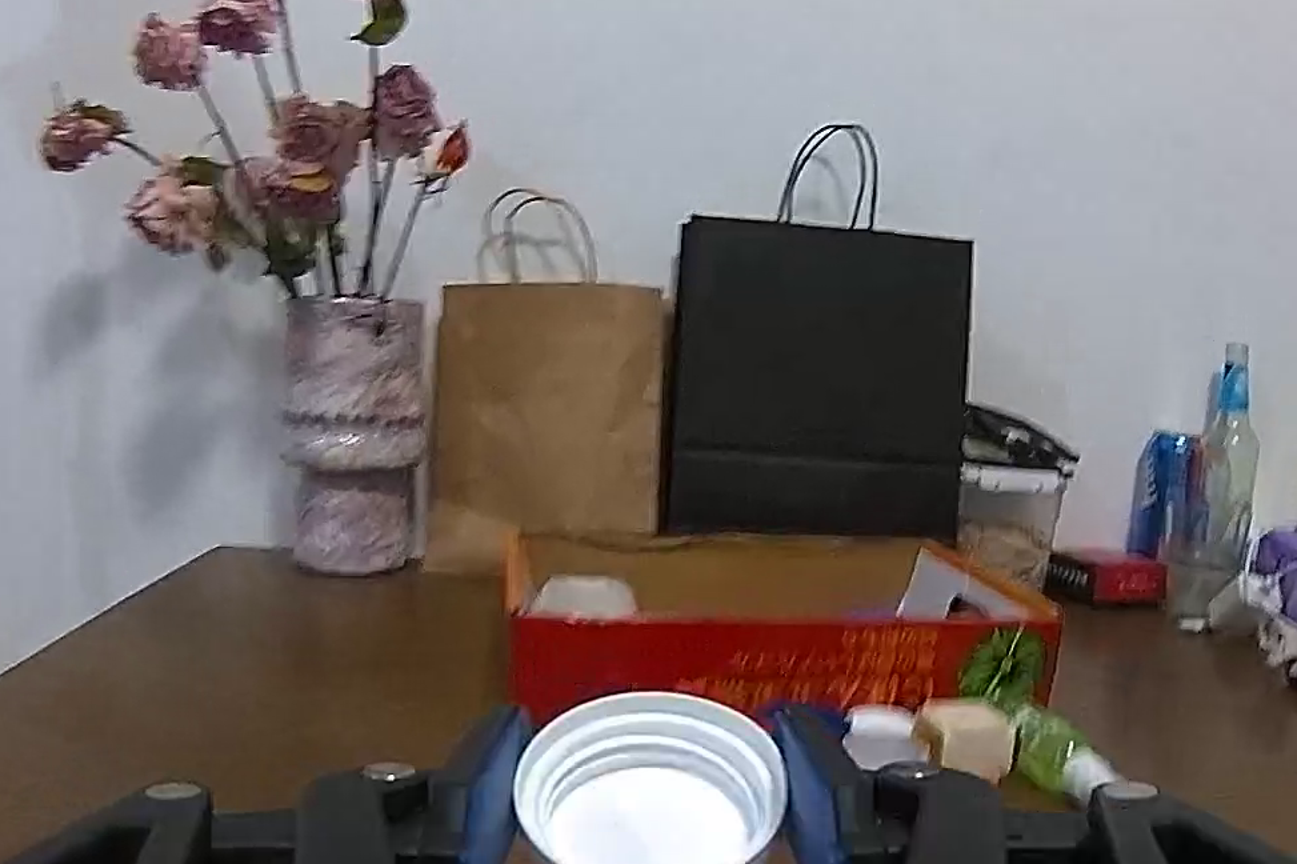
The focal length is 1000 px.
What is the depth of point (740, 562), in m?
0.76
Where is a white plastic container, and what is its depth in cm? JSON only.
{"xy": [1011, 506], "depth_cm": 85.3}
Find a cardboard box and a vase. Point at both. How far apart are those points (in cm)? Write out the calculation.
Cardboard box: at (856, 651), depth ≈ 54.0 cm
Vase: at (352, 416), depth ≈ 80.3 cm
Offset across the image ≈ 39.3 cm
Depth offset = 80.3 - 54.0 = 26.3 cm
Total distance = sqrt(offset across the image^2 + depth offset^2) = sqrt(39.3^2 + 26.3^2) = 47.3 cm
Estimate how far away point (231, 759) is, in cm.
45.6
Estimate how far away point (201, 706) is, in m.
0.52
